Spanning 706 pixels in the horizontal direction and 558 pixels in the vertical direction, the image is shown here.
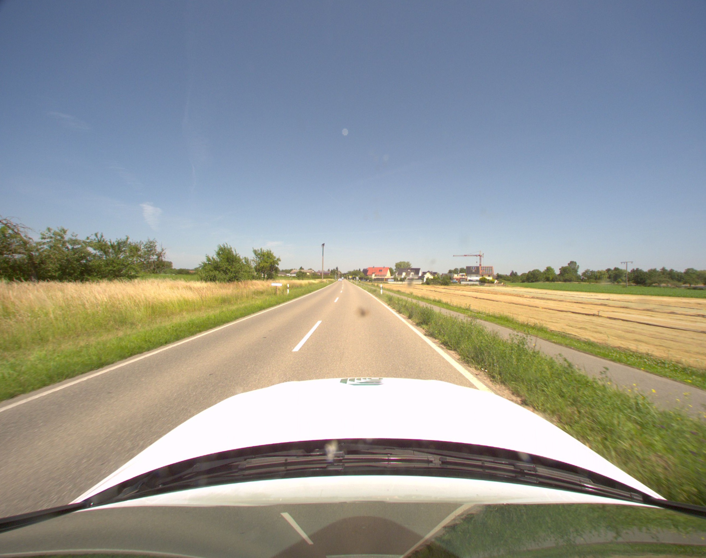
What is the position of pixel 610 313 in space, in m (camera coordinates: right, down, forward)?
(19.95, 2.80, 20.89)

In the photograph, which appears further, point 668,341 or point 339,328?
point 668,341

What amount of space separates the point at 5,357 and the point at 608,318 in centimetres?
2647

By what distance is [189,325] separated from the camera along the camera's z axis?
26.3ft

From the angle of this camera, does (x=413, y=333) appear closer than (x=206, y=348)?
No

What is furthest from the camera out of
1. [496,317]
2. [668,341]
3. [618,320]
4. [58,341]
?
[618,320]

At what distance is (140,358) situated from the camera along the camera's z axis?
528 cm

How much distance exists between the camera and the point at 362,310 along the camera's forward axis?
41.2 feet

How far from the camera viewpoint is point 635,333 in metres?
12.6

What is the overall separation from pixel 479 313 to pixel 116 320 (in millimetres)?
17644

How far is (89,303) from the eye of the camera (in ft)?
31.0

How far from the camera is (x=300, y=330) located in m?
7.77

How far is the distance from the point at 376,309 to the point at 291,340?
693 centimetres

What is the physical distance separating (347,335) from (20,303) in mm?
10632

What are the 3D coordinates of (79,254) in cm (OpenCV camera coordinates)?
(-1882, -149, 1784)

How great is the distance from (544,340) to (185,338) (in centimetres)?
1117

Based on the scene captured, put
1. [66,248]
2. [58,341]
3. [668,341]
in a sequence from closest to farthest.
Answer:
[58,341] < [668,341] < [66,248]

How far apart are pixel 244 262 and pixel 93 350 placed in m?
35.6

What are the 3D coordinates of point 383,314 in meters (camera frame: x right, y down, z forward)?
(1.07, 1.56, 11.27)

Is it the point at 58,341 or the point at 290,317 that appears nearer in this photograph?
the point at 58,341

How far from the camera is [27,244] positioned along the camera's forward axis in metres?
16.2

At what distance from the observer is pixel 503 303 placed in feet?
91.9

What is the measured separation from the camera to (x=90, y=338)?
7.31 metres
